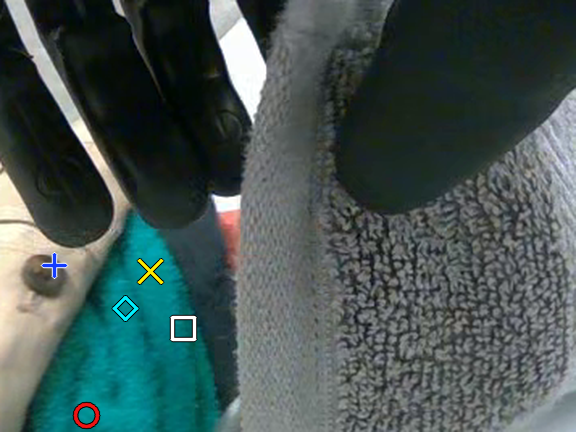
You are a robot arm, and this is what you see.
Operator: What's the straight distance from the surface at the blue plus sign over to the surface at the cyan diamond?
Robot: 1.5 in
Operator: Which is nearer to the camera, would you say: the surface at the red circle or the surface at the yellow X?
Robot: the surface at the red circle
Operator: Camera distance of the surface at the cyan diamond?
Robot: 9.9 in
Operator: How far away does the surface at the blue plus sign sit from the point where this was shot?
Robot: 8.8 in
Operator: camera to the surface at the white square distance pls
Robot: 10.0 in
